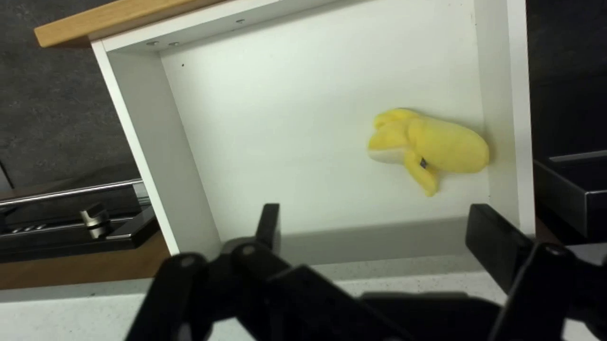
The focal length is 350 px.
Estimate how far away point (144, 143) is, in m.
0.389
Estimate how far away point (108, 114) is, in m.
1.318
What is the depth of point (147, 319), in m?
0.086
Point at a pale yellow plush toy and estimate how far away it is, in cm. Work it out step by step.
Position in the image: (427, 143)
Edges: (371, 138), (478, 171)
Span in the image = √((478 − 371)² + (171 − 138)²) = 112 px
True span ≈ 11.8 cm
Depth = focal length × true span ÷ span in the image = 350 × 11.8 ÷ 112 = 36.9 cm
